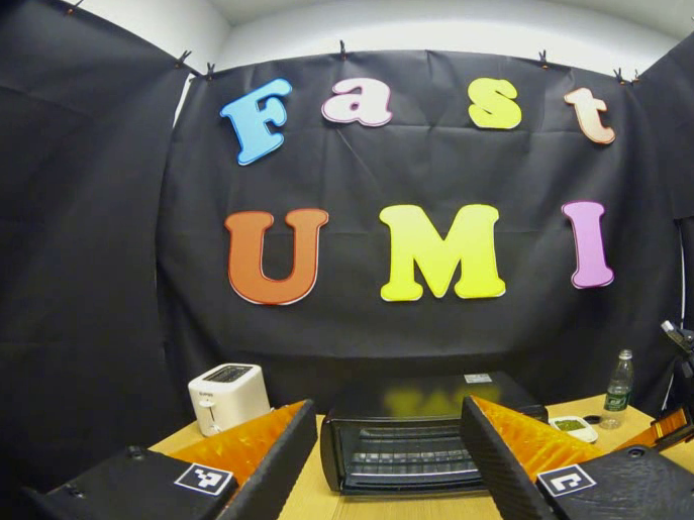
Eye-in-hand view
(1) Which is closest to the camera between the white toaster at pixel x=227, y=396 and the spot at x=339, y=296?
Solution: The white toaster at pixel x=227, y=396
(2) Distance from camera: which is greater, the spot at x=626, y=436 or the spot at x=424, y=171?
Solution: The spot at x=424, y=171
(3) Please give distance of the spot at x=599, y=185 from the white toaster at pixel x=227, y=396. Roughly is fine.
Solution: 1.16 m
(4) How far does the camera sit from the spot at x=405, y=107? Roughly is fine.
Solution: 0.87 m
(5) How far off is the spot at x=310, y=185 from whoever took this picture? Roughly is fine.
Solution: 0.87 m
